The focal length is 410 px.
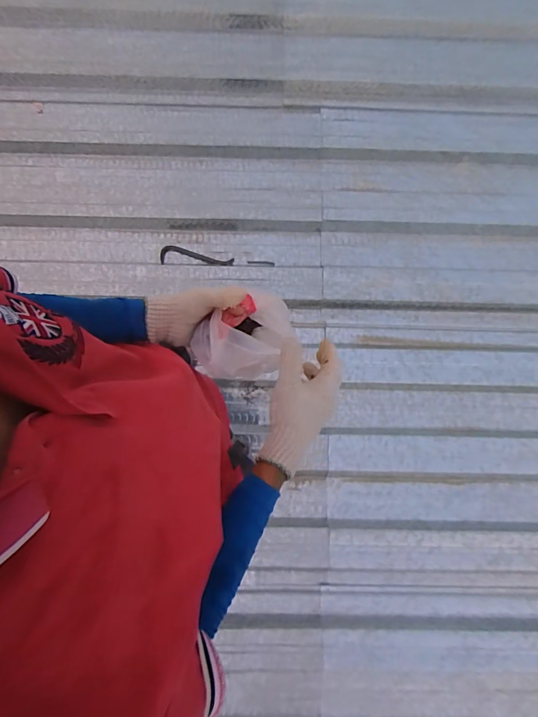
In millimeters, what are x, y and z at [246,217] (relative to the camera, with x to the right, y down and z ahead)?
(-93, -574, 1654)

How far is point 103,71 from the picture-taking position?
67.85 inches

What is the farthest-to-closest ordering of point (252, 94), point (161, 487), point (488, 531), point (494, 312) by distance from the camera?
point (252, 94) → point (494, 312) → point (488, 531) → point (161, 487)

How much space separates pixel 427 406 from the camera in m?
1.569

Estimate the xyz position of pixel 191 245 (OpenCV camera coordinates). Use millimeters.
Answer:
(-317, -461, 1665)

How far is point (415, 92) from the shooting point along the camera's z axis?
1757 mm

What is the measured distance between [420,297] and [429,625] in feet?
3.834

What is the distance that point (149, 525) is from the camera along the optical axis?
30.7cm

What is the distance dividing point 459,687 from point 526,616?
337 mm

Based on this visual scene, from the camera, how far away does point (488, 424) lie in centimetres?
157.3

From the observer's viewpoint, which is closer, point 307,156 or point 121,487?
point 121,487

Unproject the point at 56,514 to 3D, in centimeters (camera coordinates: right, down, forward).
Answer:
(-12.5, 9.2, 24.0)

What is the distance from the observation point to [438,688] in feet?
4.549

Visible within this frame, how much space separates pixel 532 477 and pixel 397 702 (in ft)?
3.018

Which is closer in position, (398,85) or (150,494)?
(150,494)

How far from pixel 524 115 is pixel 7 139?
85.94 inches

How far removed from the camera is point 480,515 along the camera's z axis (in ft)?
4.922

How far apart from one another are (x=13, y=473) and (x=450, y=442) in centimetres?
154.9

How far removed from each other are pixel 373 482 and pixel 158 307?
3.955 ft

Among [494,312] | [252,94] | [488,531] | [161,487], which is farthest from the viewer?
[252,94]

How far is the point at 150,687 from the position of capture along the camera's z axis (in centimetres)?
23.2

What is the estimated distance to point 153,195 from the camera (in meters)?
1.654
